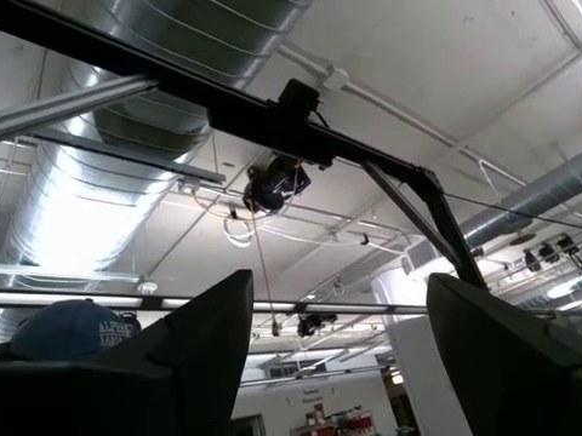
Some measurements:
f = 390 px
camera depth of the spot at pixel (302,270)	441.9 cm
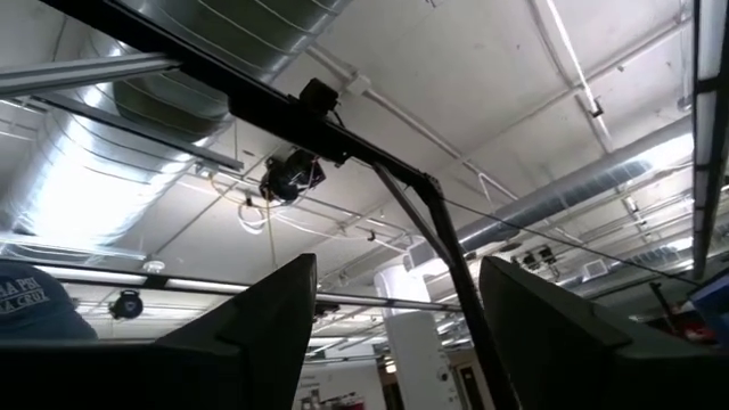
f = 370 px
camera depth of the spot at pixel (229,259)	391.7 cm
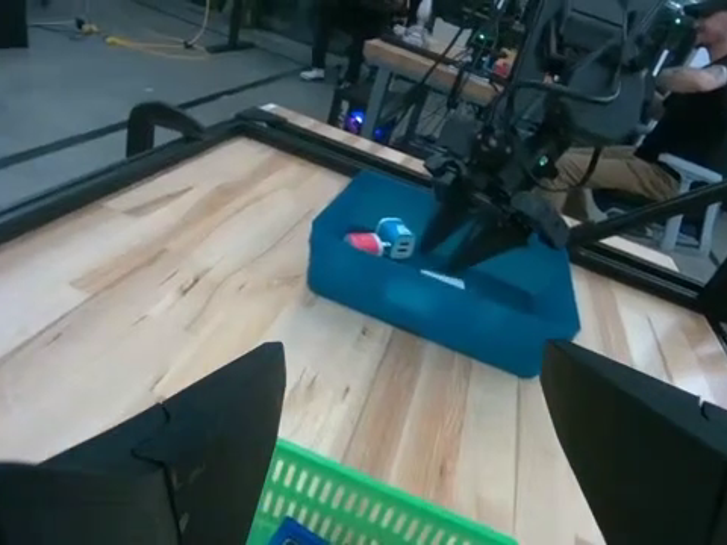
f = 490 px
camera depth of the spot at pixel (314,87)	458.5 cm
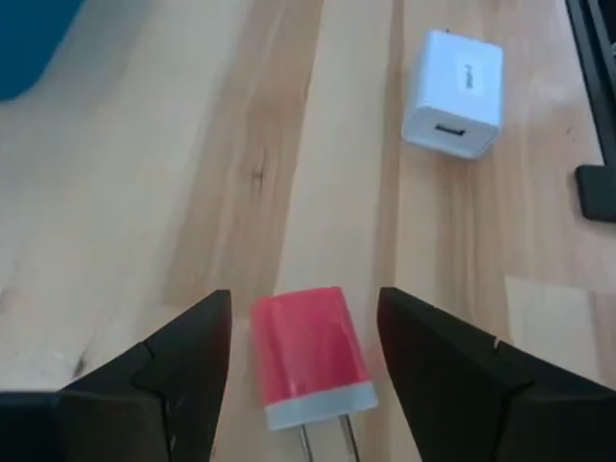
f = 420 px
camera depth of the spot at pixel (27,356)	12.8 cm
